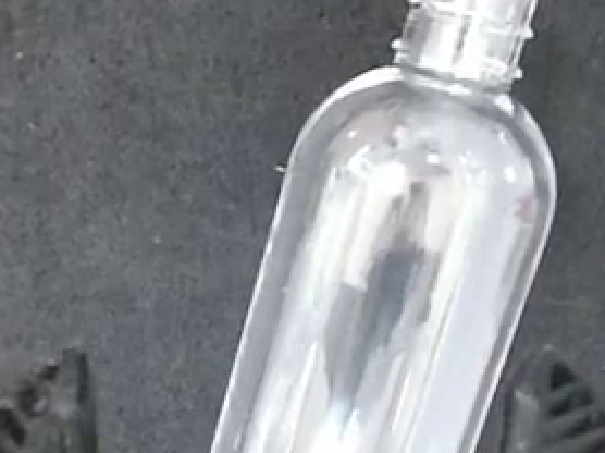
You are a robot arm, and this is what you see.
<question>Quick one: depth of the bare bottle located at <384, 329>?</question>
<answer>15 cm</answer>
<question>Which is the more distant of pixel <551, 284> and pixel <473, 338>?</question>
<answer>pixel <551, 284></answer>
<question>Straight-line distance, pixel <3, 221> to the bare bottle located at <384, 329>?</question>
<answer>7 cm</answer>
<question>Report the depth value at pixel <497, 153>.</question>
<answer>15 cm</answer>
